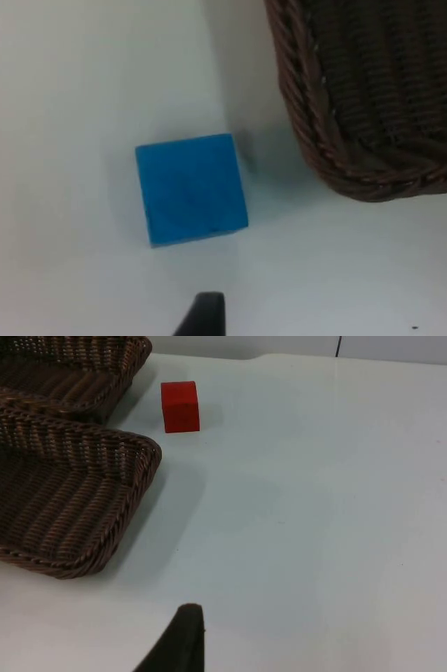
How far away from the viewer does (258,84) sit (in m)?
0.33

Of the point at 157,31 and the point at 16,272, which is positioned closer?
the point at 16,272

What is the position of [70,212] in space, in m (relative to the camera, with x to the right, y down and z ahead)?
(-0.084, 0.024, 0.296)

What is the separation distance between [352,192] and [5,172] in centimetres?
18.6

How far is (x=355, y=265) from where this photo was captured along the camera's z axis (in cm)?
30.8

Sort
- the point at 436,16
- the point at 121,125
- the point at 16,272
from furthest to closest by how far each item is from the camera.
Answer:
the point at 436,16
the point at 121,125
the point at 16,272

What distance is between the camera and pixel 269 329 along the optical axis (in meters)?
0.29

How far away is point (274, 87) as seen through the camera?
327mm

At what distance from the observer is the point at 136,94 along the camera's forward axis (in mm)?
316

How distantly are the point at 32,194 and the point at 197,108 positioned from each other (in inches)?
4.10

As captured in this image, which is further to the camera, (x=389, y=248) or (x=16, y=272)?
(x=389, y=248)

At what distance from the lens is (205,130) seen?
0.32 m

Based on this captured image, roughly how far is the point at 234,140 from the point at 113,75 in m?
0.08

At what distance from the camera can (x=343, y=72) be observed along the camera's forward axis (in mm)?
320

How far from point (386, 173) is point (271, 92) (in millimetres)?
98

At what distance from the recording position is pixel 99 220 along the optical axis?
0.973 ft

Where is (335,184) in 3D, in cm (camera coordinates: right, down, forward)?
(5.4, 0.8, 25.7)

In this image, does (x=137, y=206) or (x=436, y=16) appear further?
(x=436, y=16)

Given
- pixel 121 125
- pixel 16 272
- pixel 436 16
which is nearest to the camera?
pixel 16 272

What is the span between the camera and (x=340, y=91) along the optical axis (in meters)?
0.32

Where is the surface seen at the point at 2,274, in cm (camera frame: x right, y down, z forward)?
(-11.5, 5.6, 28.4)

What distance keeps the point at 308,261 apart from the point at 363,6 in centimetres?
16.1

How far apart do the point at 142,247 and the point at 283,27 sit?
5.48 inches
